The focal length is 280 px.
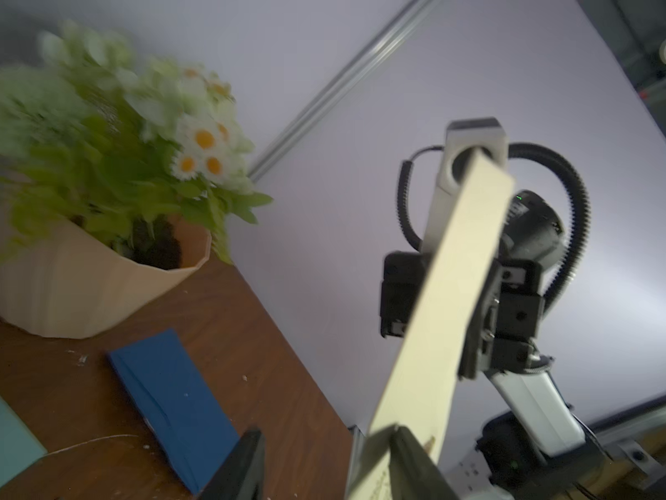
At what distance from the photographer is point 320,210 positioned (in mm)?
743

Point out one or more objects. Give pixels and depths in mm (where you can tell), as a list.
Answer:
- potted plant (88,286): 273 mm
- cream envelope (455,281)

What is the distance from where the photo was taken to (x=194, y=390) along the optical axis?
16.76 inches

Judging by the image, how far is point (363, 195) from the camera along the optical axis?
0.723 metres

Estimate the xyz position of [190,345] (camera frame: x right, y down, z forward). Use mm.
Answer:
(-248, 156, 469)

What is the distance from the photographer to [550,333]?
67.2 cm

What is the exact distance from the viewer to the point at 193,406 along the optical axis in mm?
409

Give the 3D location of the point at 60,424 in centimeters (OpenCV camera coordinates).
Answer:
(-29.1, 17.3, 27.6)

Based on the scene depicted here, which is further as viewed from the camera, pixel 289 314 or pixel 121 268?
pixel 289 314

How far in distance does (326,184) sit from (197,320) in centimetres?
42.7

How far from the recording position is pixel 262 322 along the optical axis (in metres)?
0.684

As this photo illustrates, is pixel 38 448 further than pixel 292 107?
No

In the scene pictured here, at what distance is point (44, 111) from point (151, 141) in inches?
2.32

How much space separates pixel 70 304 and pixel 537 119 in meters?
0.851

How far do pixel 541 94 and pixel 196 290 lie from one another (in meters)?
0.809

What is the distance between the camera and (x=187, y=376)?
0.429 meters

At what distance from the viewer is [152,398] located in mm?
364

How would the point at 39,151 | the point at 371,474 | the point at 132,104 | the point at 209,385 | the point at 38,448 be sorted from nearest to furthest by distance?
the point at 371,474, the point at 39,151, the point at 132,104, the point at 38,448, the point at 209,385
